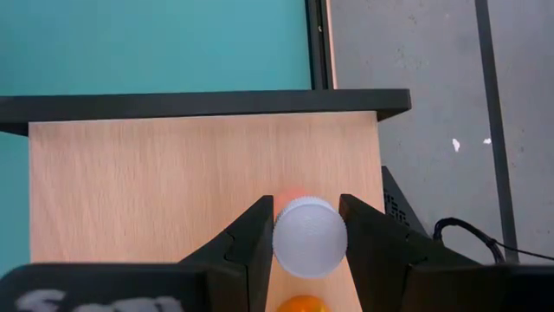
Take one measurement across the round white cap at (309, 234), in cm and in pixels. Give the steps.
Physical span ≈ 2.7 cm
Endpoints: (309, 197), (309, 277)
Span in pixels = 277 − 197 = 80 px
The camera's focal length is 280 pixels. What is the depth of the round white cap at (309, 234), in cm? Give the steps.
Distance = focal length × physical span / span in pixels = 280 × 2.7 / 80 = 9.4 cm
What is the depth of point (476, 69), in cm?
137.7
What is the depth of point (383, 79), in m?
1.294
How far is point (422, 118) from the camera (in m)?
1.304
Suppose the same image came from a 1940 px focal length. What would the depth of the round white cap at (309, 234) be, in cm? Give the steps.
Distance = focal length × physical span / span in pixels = 1940 × 2.7 / 80 = 65.5 cm
